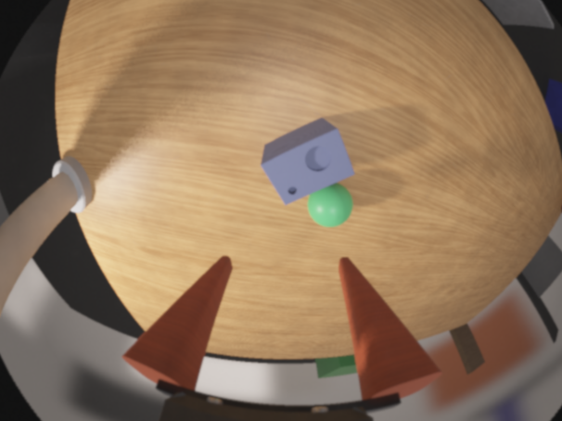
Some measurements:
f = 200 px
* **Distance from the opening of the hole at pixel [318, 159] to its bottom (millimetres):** 4 millimetres
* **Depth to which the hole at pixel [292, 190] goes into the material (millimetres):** 6 millimetres
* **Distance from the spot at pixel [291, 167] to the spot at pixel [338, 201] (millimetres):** 63 millimetres
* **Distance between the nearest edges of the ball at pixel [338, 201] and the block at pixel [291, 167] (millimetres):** 17 millimetres
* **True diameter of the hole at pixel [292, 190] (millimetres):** 7 millimetres
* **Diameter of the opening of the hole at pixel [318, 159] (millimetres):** 21 millimetres
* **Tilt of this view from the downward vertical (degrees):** 34°
